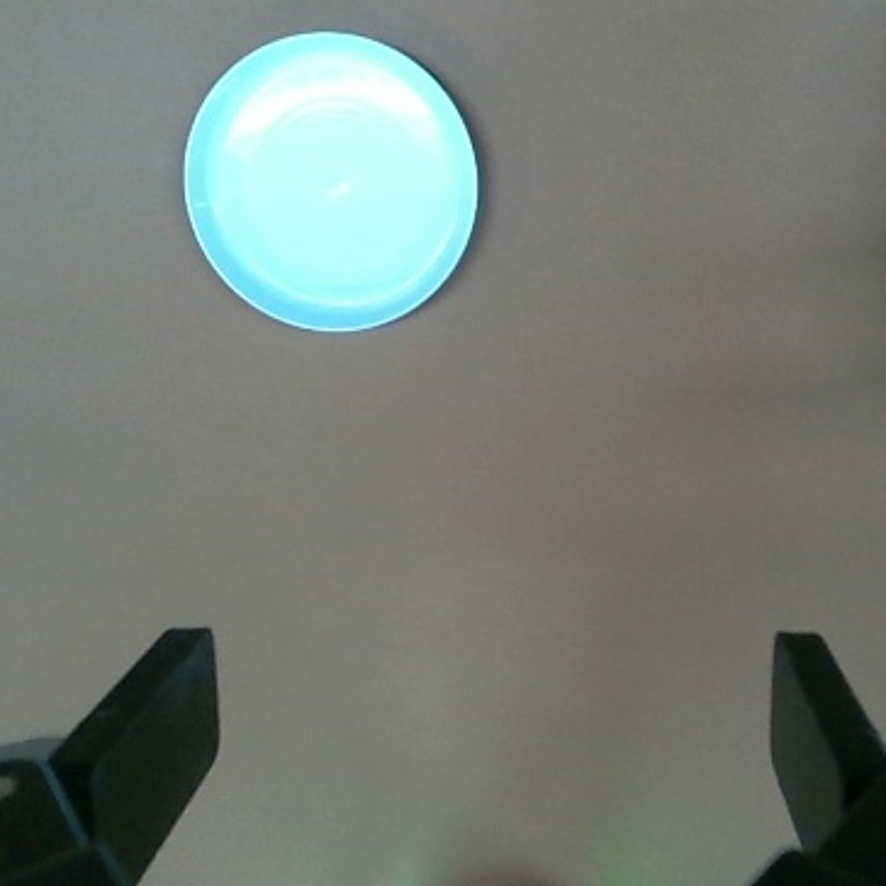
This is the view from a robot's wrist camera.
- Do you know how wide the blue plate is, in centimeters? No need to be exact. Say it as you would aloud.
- eighteen centimetres
